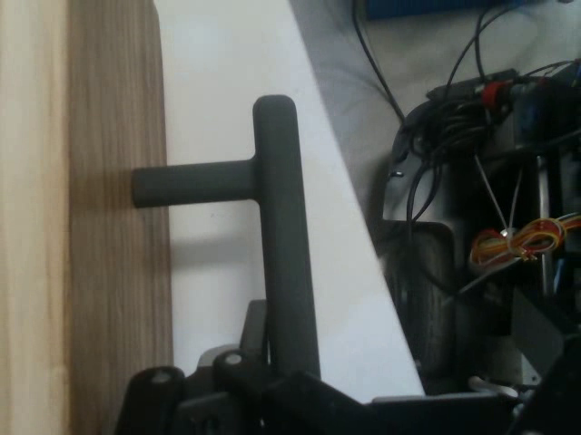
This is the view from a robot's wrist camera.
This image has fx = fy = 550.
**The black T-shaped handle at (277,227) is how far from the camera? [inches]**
6.3 in.

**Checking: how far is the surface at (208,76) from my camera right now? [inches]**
10.3 in.

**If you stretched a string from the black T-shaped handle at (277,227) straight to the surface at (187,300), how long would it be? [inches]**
3.8 in.

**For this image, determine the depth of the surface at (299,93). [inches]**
10.2 in.

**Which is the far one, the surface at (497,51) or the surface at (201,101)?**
The surface at (497,51).

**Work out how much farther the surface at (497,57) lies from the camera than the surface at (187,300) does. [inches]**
23.7 in.

